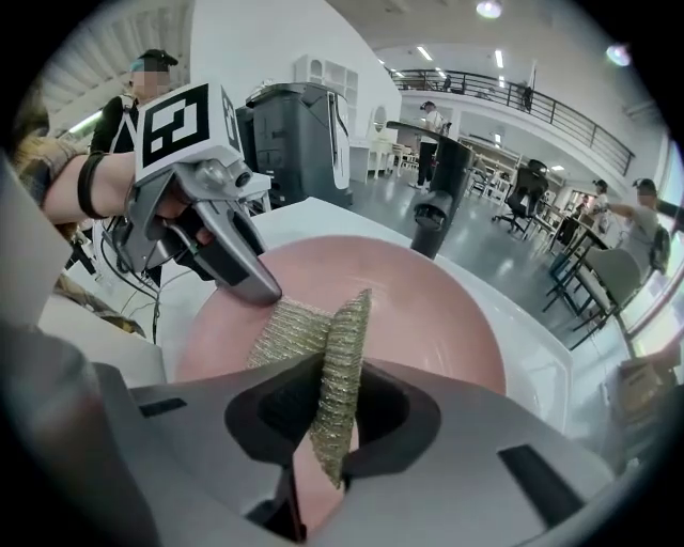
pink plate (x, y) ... [428, 311]
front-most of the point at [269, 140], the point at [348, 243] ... the point at [348, 243]
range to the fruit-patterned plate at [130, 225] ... not in this picture
